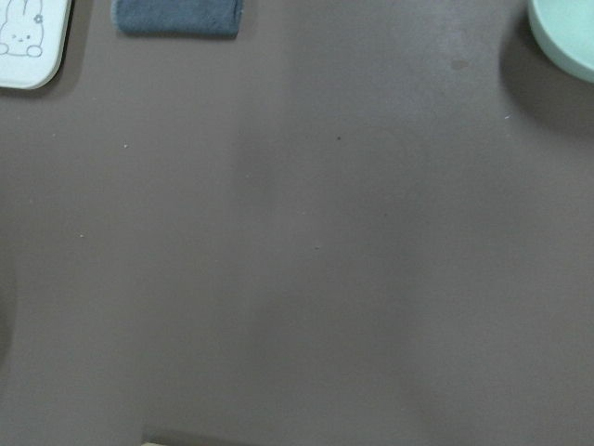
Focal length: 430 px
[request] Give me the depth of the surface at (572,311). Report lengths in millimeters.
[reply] About 324 mm
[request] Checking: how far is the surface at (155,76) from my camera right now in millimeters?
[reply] About 408 mm
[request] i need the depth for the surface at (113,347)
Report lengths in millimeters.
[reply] About 399 mm
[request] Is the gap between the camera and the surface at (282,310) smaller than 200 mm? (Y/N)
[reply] N
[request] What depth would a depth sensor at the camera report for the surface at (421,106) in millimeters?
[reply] About 356 mm
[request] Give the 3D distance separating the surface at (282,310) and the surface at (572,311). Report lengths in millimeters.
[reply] About 226 mm
